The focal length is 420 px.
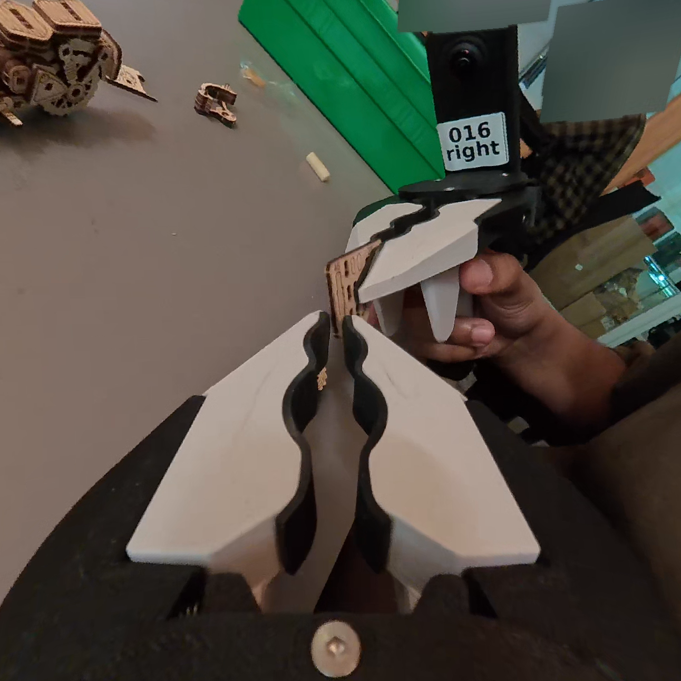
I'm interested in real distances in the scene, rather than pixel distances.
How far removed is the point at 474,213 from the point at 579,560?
0.158 metres

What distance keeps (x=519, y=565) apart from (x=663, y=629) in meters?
0.018

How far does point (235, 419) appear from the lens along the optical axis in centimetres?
8.9

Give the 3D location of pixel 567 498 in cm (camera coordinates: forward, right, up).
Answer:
(7.2, 3.9, -2.8)

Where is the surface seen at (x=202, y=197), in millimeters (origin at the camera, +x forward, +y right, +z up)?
(258, -82, 84)

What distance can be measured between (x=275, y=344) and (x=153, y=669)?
7.8 cm

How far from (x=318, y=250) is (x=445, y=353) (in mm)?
122

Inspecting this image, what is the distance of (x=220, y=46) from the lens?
0.404 meters

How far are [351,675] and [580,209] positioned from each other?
2.118 meters

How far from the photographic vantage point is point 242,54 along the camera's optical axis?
43.0 cm

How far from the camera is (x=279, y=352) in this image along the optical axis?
0.112 m

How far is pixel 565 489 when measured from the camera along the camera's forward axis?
0.073m

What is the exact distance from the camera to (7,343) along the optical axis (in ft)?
0.471

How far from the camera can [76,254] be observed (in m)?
0.180

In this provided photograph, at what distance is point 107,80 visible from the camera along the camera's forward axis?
26.0cm

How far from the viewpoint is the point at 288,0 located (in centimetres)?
44.2

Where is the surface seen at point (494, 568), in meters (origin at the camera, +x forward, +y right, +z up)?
(0.061, 0.023, -0.034)
